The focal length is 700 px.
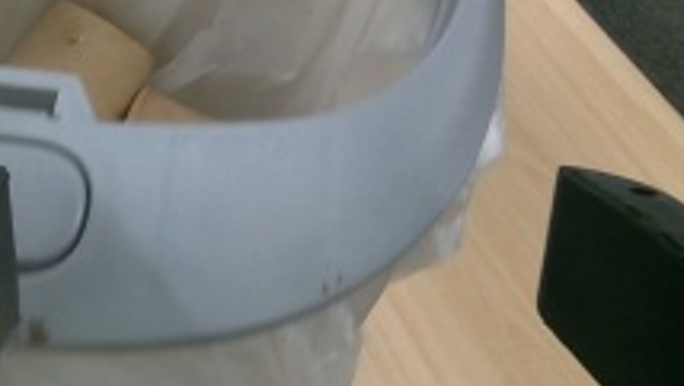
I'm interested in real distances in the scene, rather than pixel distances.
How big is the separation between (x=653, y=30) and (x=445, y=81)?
1.41 m

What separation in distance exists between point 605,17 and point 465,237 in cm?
112.7

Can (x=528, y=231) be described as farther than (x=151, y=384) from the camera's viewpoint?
Yes

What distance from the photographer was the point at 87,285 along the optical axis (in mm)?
102

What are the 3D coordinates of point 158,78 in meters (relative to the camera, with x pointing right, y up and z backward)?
(-0.085, 0.053, -0.312)

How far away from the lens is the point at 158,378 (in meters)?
0.12

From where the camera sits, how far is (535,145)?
440 millimetres

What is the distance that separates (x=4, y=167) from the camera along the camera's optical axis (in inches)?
3.93

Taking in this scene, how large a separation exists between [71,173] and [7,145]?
0.01 metres

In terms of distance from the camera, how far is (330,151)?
0.12 metres

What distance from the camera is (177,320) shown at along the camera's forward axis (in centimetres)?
10.4

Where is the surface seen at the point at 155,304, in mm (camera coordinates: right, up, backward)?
(-29, -17, -104)

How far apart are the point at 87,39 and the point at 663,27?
134.7cm

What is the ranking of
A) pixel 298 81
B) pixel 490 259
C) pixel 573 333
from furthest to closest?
pixel 490 259, pixel 298 81, pixel 573 333

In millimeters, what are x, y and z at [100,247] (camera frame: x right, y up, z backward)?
(-37, -9, -103)

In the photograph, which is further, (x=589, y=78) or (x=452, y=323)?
(x=589, y=78)

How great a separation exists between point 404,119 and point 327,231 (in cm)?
2.5

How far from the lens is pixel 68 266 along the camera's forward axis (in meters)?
0.10

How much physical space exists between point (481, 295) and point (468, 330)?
21 mm

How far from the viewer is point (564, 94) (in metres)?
0.46

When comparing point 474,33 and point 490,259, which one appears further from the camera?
point 490,259

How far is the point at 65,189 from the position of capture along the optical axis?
0.10 m

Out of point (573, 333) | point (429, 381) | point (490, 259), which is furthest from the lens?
point (490, 259)
